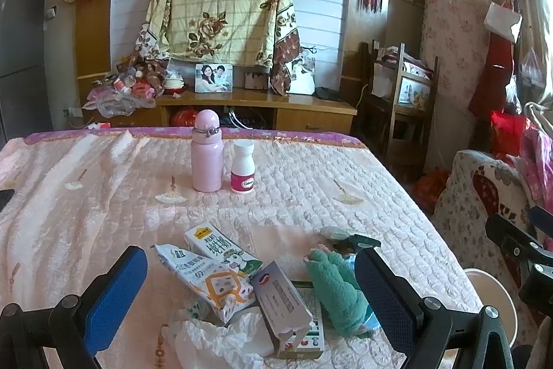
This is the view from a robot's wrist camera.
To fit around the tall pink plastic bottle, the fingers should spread 0.063 m.
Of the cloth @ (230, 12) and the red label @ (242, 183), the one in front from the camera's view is the red label.
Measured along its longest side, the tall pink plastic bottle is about 0.170 m.
